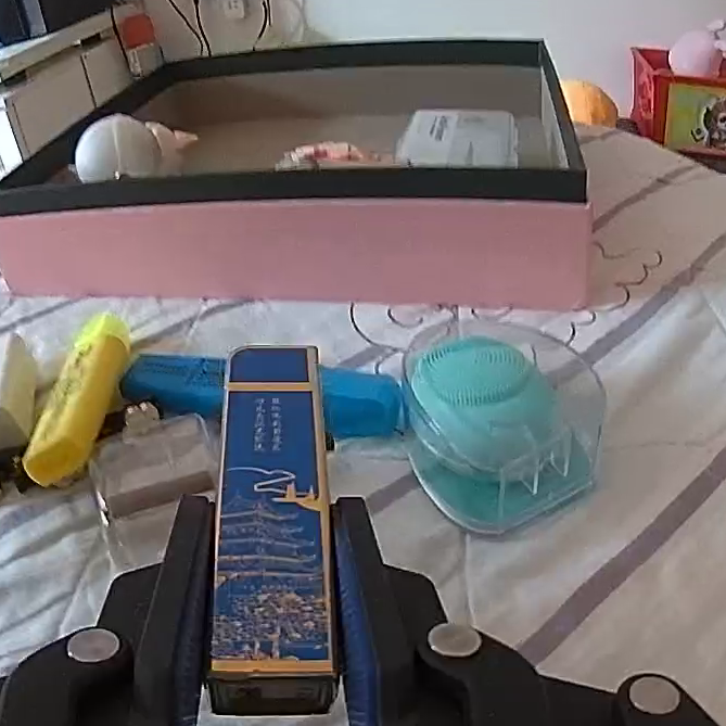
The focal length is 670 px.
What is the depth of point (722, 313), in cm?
22.6
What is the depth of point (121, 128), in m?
0.31
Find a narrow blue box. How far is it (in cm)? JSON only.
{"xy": [269, 653], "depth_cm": 8.5}
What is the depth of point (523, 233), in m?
0.24
